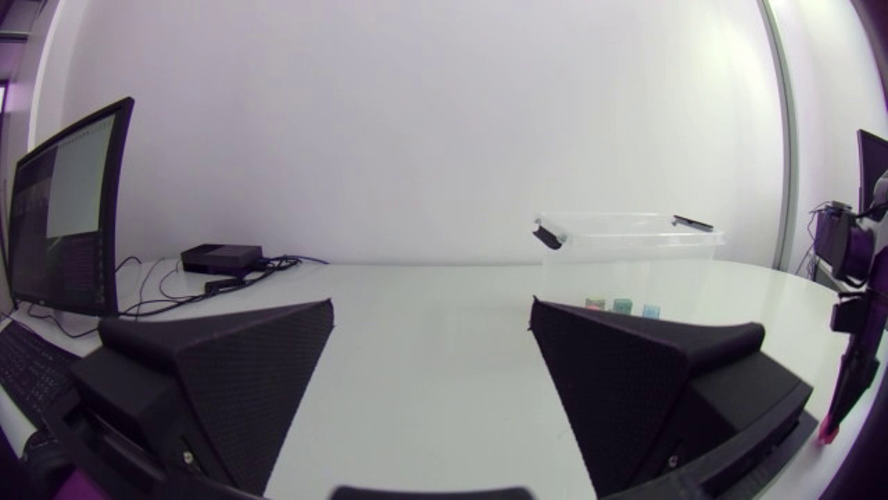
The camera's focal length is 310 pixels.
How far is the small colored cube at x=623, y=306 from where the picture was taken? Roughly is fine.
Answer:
That's 14 inches.
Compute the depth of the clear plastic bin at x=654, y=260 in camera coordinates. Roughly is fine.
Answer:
Around 13 inches.
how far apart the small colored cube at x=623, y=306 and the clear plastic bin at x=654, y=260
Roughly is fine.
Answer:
3 inches
